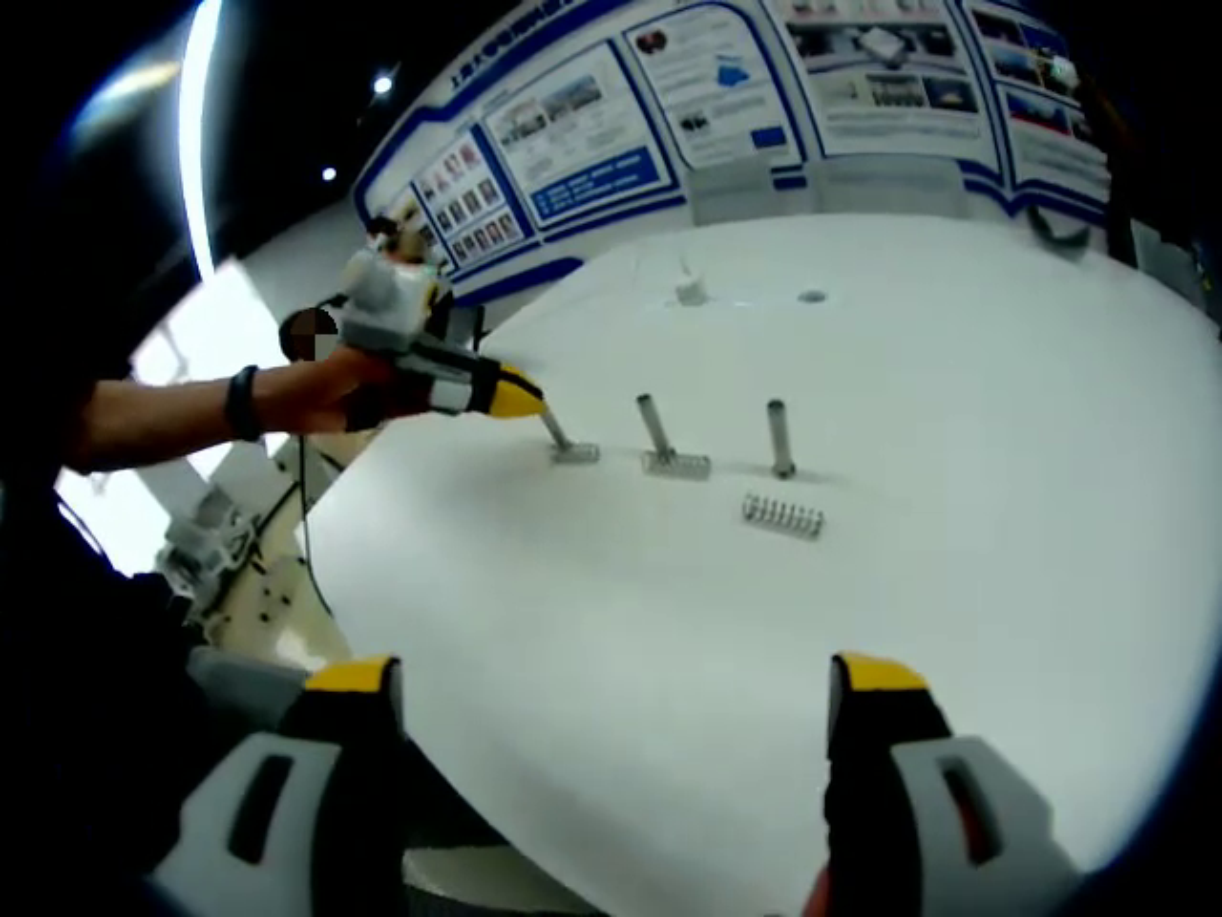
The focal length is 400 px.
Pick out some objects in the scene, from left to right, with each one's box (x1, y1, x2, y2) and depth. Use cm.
1. wall poster: [412, 130, 525, 267]; 253.7 cm
2. metal rod: [638, 394, 676, 460]; 30.7 cm
3. small white object: [676, 260, 708, 306]; 49.6 cm
4. metal spring: [743, 495, 823, 539]; 22.0 cm
5. metal rod: [768, 399, 796, 480]; 25.1 cm

